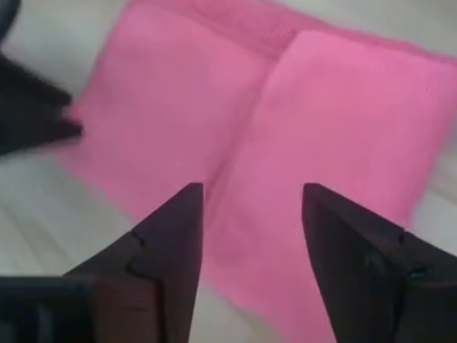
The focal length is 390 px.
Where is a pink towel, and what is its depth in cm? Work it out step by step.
Position in the image: (245, 98)
Edges: (99, 60), (409, 217)
Size in the image = √((409 - 99)² + (217 - 60)²) = 347 px
Physical size ≈ 21.7 cm
Depth = focal length · physical size / size in the image = 390 · 21.7 / 347 = 24.4 cm
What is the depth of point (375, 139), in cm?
20.7
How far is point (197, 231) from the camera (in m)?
0.088
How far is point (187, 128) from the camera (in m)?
0.242
